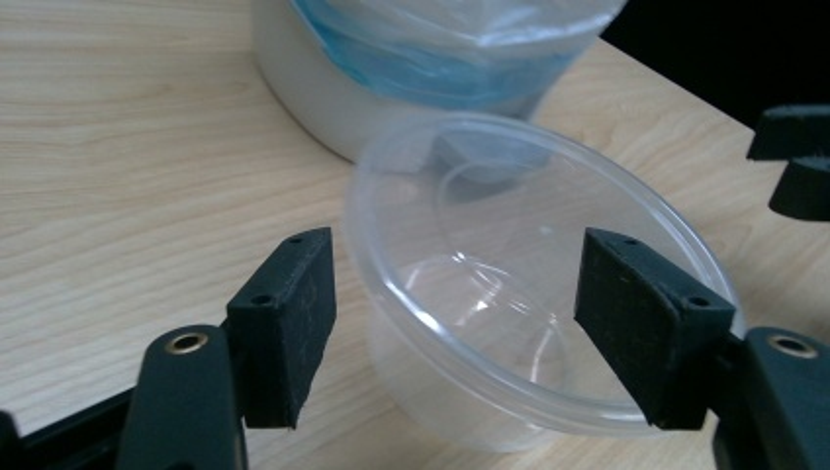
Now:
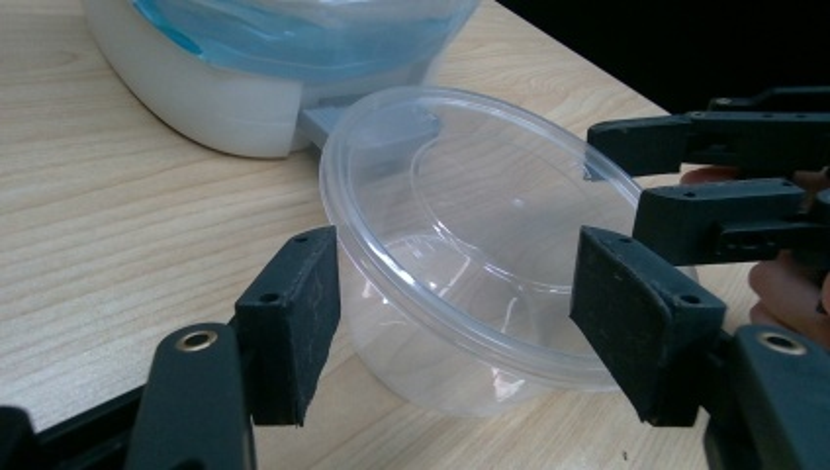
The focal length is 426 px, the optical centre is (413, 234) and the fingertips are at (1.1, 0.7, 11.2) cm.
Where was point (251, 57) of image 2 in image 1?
[410, 90]
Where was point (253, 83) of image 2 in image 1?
[407, 110]
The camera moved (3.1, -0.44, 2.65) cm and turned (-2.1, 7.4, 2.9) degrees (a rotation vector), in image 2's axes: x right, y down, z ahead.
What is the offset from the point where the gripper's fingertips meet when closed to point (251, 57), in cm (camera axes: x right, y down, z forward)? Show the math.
Match in image 1: (410, 90)
Lens distortion: small
Corrected for the turn = (410, 90) rotated by (2.1, -7.4, -2.9) degrees = (346, 72)
Disparity in x = 346 - 251 = 95 px
Pixels from centre = 346 - 413 = -67 px
Depth = (focal length × move right - pixels from centre × move ahead) / disparity = (426 × 3.1 - (-67) × 2.65) / 95 = (1320.6 - (-177.55)) / 95 = 1498.15 / 95 = 15.8 cm
Right of the camera = (x - centre x) × depth / focal length = (251 - 413) × 15.8 / 426 = -6.0 cm
Down from the camera = (y - centre y) × depth / focal length = (57 - 234) × 15.8 / 426 = -6.6 cm
From the fingertips = (right, down, depth) - fingertips = (-6.0, -6.6, 15.8) - (1.1, 0.7, 11.2) = (-7.1, -7.3, 4.6) cm
If I closed now, would that point be between the fingertips? no
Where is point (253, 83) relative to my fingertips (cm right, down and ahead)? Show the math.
Match in image 1: (407, 110)
Lens distortion: small
Corrected for the turn = (407, 110) rotated by (2.1, -7.4, -2.9) degrees = (344, 93)
Disparity in x = 344 - 253 = 91 px
Pixels from centre = 344 - 413 = -69 px
Depth = (focal length × move right - pixels from centre × move ahead) / disparity = (426 × 3.1 - (-69) × 2.65) / 91 = (1320.6 - (-182.85)) / 91 = 1503.45 / 91 = 16.5 cm
Right of the camera = (x - centre x) × depth / focal length = (253 - 413) × 16.5 / 426 = -6.2 cm
Down from the camera = (y - centre y) × depth / focal length = (83 - 234) × 16.5 / 426 = -5.8 cm
From the fingertips = (right, down, depth) - fingertips = (-6.2, -5.8, 16.5) - (1.1, 0.7, 11.2) = (-7.3, -6.5, 5.3) cm
If I closed now, would that point be between the fingertips? no
